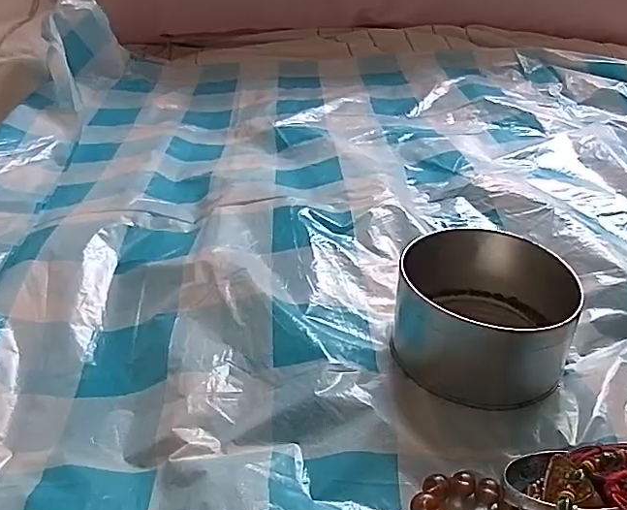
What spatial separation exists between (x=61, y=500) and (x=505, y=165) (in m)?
0.433

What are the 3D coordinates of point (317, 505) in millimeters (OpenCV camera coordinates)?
(2, 97, 218)

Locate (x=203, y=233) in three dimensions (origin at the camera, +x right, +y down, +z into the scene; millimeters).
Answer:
(-75, -16, 409)

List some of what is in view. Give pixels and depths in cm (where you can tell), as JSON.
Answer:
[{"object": "round grey metal tin", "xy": [487, 327]}, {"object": "blue-and-white checked plastic sheet", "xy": [98, 412], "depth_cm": 28.4}]

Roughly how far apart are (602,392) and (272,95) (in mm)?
577

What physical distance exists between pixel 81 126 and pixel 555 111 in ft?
1.783

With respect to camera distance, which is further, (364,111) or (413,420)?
(364,111)

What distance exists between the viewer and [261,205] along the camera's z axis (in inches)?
17.29

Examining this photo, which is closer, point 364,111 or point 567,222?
point 567,222

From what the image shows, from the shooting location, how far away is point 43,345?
1.048 feet

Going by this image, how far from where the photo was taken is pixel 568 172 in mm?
484

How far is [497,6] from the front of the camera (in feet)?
2.915

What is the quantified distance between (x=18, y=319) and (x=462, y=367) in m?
0.257

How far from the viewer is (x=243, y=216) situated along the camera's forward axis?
42.9 cm

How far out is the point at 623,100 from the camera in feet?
2.251

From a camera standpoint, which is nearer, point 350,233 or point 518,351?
point 518,351

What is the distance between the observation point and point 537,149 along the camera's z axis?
53.4 centimetres

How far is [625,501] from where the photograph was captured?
7.54 inches
